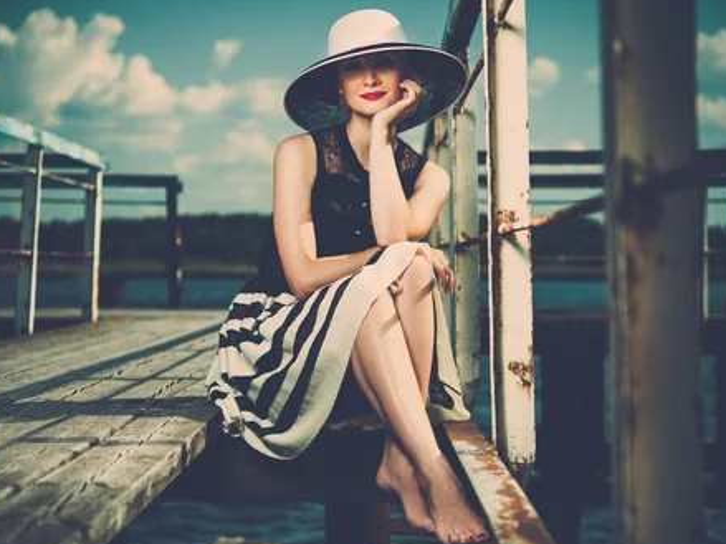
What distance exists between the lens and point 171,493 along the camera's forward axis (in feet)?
6.97

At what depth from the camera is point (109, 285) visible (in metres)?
9.59

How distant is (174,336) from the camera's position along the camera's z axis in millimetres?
5094

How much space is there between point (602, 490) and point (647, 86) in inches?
181

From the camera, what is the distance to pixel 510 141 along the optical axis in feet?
6.39

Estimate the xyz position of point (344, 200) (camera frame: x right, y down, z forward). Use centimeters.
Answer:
(-6, -23, 231)

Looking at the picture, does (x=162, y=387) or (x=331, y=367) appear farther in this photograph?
(x=162, y=387)

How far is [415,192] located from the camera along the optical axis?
7.77ft

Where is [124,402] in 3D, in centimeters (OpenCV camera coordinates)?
(-85, 46, 246)

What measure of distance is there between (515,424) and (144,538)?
754 centimetres

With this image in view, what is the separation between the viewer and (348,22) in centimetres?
222

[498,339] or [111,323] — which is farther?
[111,323]

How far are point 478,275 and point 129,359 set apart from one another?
1940mm

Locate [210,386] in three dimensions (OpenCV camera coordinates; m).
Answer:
(-0.49, 0.37, 2.23)

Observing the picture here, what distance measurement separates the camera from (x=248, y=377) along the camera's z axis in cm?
209

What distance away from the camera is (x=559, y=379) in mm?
5154

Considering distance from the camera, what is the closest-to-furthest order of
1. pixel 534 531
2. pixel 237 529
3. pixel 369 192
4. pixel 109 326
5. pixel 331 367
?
pixel 534 531
pixel 331 367
pixel 369 192
pixel 109 326
pixel 237 529

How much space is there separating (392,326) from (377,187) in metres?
0.47

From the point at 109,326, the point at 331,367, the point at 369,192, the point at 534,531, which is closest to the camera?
the point at 534,531

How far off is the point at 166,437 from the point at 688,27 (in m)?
1.55

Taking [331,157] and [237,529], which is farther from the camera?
[237,529]

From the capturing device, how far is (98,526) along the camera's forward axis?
4.08 ft

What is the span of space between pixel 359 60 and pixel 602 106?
142cm
